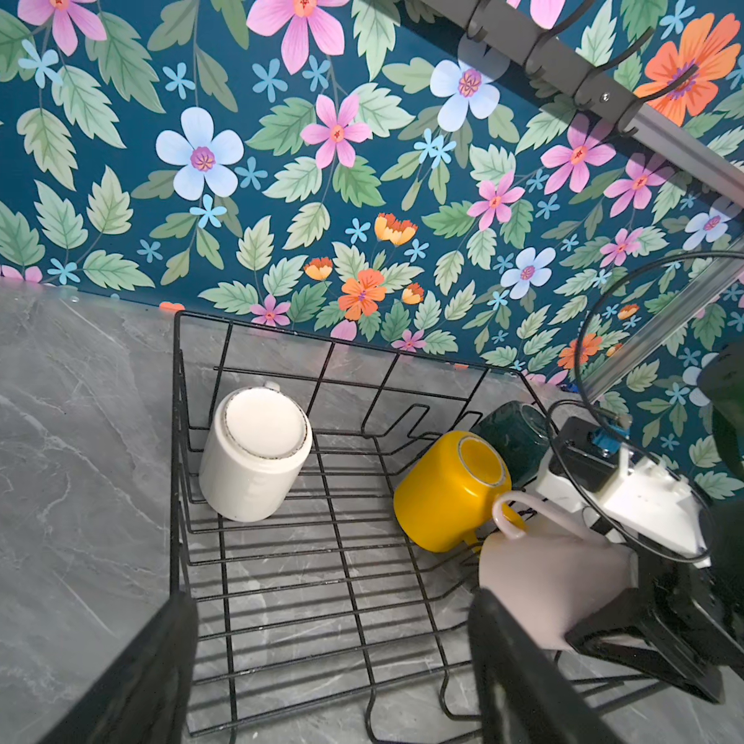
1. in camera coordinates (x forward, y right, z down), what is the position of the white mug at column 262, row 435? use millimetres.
335, -63, 46
